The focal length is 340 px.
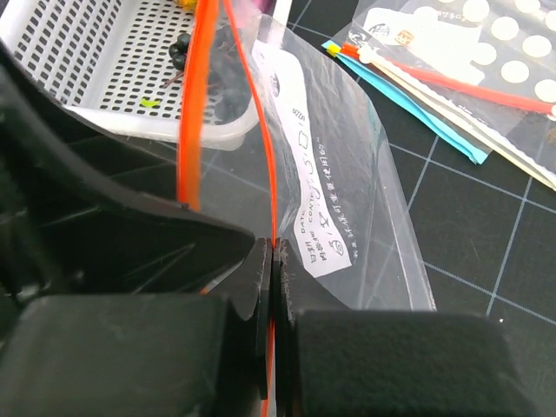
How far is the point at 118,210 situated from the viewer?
105mm

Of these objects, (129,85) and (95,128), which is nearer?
(95,128)

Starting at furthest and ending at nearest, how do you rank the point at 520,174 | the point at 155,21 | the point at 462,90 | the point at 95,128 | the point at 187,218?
the point at 155,21
the point at 462,90
the point at 520,174
the point at 95,128
the point at 187,218

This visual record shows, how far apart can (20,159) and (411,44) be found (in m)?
0.432

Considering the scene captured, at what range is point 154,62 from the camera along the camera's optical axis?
0.413m

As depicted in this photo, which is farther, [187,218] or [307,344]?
[187,218]

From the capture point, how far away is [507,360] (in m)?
0.032

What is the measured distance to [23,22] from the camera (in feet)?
1.061

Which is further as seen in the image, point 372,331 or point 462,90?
point 462,90

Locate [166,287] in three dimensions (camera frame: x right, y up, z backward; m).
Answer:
(-0.046, -0.032, -0.139)

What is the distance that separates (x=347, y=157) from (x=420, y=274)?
13.9cm

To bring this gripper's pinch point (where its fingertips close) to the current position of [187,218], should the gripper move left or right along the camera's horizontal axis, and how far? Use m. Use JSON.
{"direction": "left", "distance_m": 0.032}

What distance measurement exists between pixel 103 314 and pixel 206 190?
34.1 cm

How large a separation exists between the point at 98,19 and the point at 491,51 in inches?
18.34

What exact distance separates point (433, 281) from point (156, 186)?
0.900 feet

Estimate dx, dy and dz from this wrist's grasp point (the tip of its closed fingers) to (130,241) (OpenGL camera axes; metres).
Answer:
(-0.048, 0.007, 0.033)

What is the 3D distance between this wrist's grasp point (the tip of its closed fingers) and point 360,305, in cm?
20.9

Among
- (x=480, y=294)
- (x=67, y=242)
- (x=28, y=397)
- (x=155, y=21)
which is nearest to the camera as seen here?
(x=28, y=397)

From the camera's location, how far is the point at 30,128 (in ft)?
0.256

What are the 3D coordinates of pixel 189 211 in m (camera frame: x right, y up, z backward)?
(-0.036, -0.001, -0.138)

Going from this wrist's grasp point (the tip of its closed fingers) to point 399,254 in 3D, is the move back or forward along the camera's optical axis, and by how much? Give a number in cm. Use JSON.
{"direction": "forward", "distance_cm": 19.2}

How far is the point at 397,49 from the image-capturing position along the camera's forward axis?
15.84 inches

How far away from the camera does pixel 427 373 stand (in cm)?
3.0

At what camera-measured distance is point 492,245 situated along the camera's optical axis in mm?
337

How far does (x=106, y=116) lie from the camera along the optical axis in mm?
280

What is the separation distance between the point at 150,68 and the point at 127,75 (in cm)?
3.0

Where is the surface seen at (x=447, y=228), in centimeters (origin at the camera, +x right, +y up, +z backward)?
(17.1, -2.1, -34.4)
